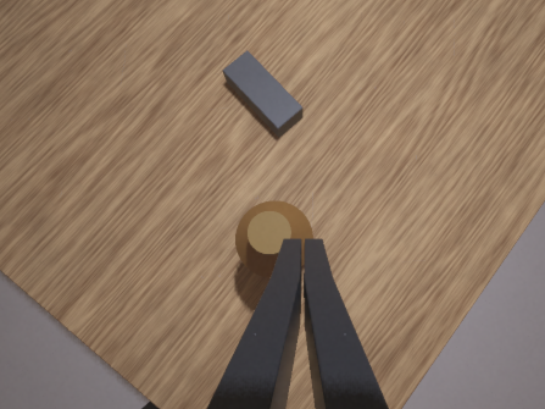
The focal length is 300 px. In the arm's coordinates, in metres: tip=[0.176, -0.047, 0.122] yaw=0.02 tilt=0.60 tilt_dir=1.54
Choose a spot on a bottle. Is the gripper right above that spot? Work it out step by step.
Bottle: pixel (270, 235)
Where the gripper would land, going straight down: (300, 265)
Gap right in the image ≈ -0.022 m
Gap up in the image ≈ 0.020 m
Image right, in the arm's axes = (cos(yaw), sin(yaw)) = (cos(0.02), sin(0.02)) = (1.000, 0.020)
Image up, in the arm's axes = (-sin(yaw), cos(yaw)) = (-0.020, 1.000)
Move = gap right × image right + gap up × image up = -0.022 × (1.000, 0.020) + 0.020 × (-0.020, 1.000) = (-0.022, 0.020) m
Target = tip + move = (0.176, -0.047) + (-0.022, 0.020) = (0.154, -0.027) m
Length of the move = √((-0.022)² + 0.020²) = 0.030 m
Lined up (within 0.02 m)? 0.030 ≥ 0.02, so no
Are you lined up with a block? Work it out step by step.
Block: pixel (263, 93)
Where the gripper would land, going straight down: (300, 265)
Gap right in the image ≈ -0.042 m
Gap up in the image ≈ 0.197 m
Image right, in the arm's axes = (cos(yaw), sin(yaw)) = (cos(0.02), sin(0.02)) = (1.000, 0.020)
Image up, in the arm's axes = (-sin(yaw), cos(yaw)) = (-0.020, 1.000)
Move = gap right × image right + gap up × image up = -0.042 × (1.000, 0.020) + 0.197 × (-0.020, 1.000) = (-0.046, 0.196) m
Target = tip + move = (0.176, -0.047) + (-0.046, 0.196) = (0.130, 0.149) m
Length of the move = √((-0.046)² + 0.196²) = 0.201 m
Lined up (within 0.02 m)? 0.201 ≥ 0.02, so no
